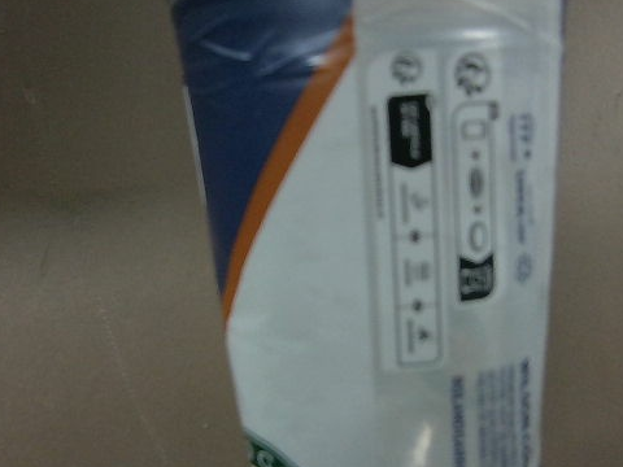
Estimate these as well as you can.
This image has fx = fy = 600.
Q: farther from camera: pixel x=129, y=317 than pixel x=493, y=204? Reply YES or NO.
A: YES
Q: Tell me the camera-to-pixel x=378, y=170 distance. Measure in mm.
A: 82 mm
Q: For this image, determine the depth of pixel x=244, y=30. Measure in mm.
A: 84 mm
